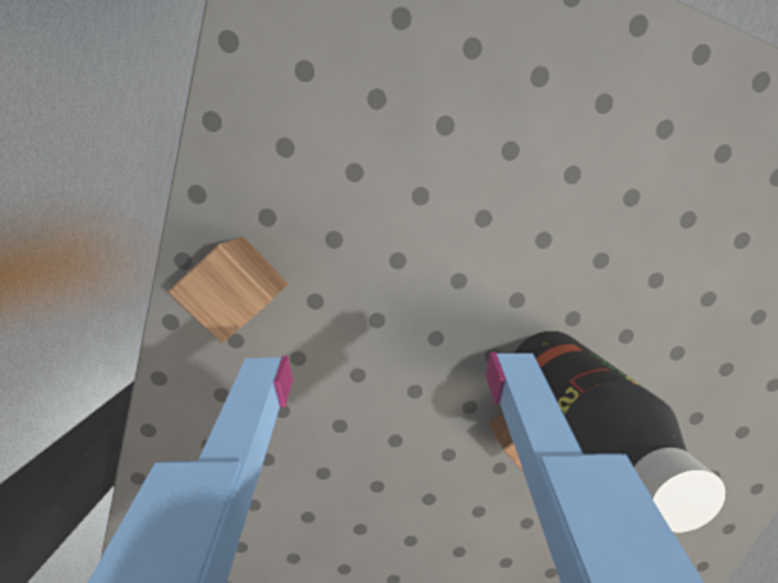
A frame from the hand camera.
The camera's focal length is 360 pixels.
[request] depth from camera for the bottle seen at [626, 427]
[reply] 16.3 cm
[request] Gripper needs to go left or right to reach point [771, 67]?
[reply] Right
[request] Robot, how far are your fingertips from the block seen at [228, 287]?
[reply] 10.6 cm
